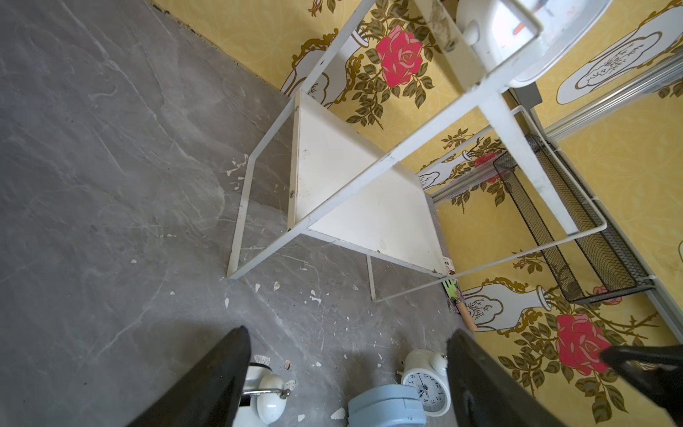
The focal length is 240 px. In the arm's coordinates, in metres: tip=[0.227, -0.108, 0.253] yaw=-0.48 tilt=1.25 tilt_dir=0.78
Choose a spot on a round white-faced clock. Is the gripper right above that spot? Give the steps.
Round white-faced clock: pixel (425, 377)
Where the gripper would land: (178, 379)
Offset right in the image ≈ 0.357 m
Offset up in the image ≈ 0.016 m
Image right, in the arm's axes = (cos(yaw), sin(yaw)) = (cos(-0.48), sin(-0.48)) = (0.887, -0.462)
Image up, in the arm's axes = (-sin(yaw), cos(yaw)) = (0.462, 0.887)
Move = offset right × image right + offset up × image up = 0.357 × (0.887, -0.462) + 0.016 × (0.462, 0.887) = (0.324, -0.151) m
Goal = tip + move = (0.227, -0.108) + (0.324, -0.151) = (0.551, -0.259) m
Distance to move = √(0.324² + (-0.151)²) = 0.357 m
Lined up (within 0.02 m)? 0.357 ≥ 0.02, so no
